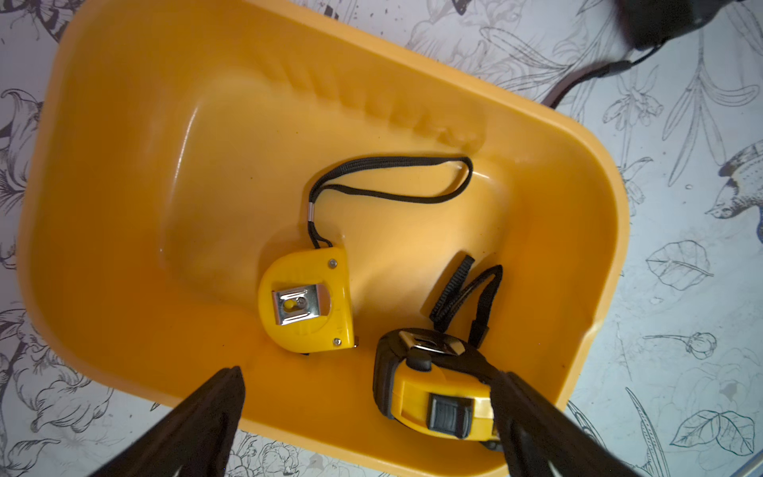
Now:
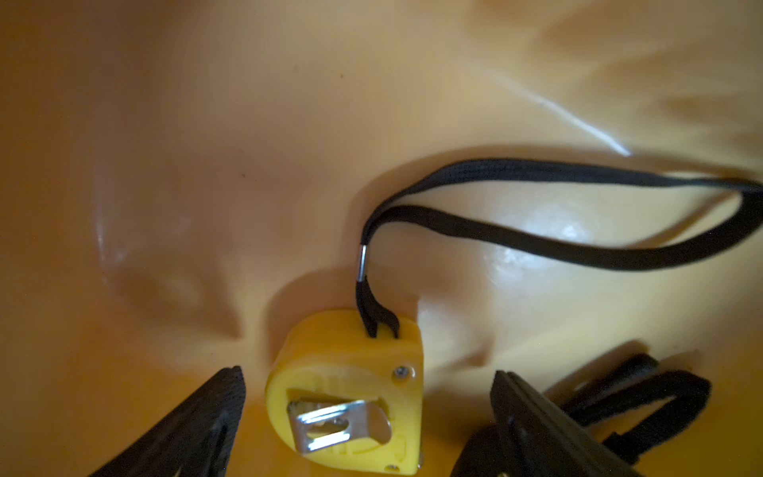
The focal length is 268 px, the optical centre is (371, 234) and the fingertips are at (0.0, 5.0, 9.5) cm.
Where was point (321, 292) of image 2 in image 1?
[290, 240]
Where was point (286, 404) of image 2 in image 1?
[270, 292]
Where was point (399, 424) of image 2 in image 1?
[336, 299]
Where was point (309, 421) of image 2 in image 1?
[284, 298]
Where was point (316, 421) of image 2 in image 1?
[288, 298]
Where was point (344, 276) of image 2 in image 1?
[302, 228]
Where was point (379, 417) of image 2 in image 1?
[324, 293]
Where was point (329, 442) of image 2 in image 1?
[296, 319]
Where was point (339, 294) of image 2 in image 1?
[300, 240]
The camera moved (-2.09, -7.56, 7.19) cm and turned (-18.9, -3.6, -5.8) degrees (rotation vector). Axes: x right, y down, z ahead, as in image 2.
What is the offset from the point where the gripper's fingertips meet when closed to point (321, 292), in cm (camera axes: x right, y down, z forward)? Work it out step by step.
Match in image 1: (290, 240)
Lens distortion: small
With the camera's turn undone = (290, 240) rotated by (18.9, 3.6, 5.8) degrees = (309, 142)
Disparity in y = 142 − 292 = -150 px
Pixels from centre = 142 − 234 = -92 px
Depth = (focal length × move down − pixels from centre × move ahead) ÷ disparity = (268 × (-7.56) − (-92) × 7.19) ÷ (-150) = (-2026.08 − (-661.48)) ÷ (-150) = -1364.6 ÷ (-150) = 9.1 cm
Right of the camera = (x − centre x) × depth ÷ focal length = (321 − 371) × 9.1 ÷ 268 = -1.7 cm
Down from the camera = (y − centre y) × depth ÷ focal length = (292 − 234) × 9.1 ÷ 268 = 2.0 cm
Offset = (right, down, depth) − fingertips = (-1.7, 2.0, 9.1) − (0.0, 5.0, 9.5) = (-1.7, -3.0, -0.4) cm
Between the fingers? no
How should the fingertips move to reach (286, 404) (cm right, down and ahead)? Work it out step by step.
Match in image 1: (270, 292)
Lens distortion: small
With the camera's turn undone = (270, 292) rotated by (18.9, 3.6, 5.8) degrees = (289, 193)
Disparity in y = 193 − 404 = -211 px
Pixels from centre = 193 − 234 = -41 px
Depth = (focal length × move down − pixels from centre × move ahead) ÷ disparity = (268 × (-7.56) − (-41) × 7.19) ÷ (-211) = (-2026.08 − (-294.79)) ÷ (-211) = -1731.29 ÷ (-211) = 8.2 cm
Right of the camera ≈ -2.6 cm
Down from the camera ≈ 4.9 cm
Offset = (right, down, depth) − fingertips = (-2.6, 4.9, 8.2) − (0.0, 5.0, 9.5) = (-2.6, -0.1, -1.3) cm
Between the fingers? maybe
